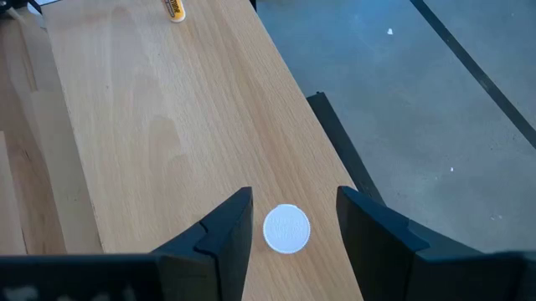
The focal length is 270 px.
Prompt: What about the bottle seen at (287, 229), within 3.3 centimeters of the jaw tips?
Response: No.

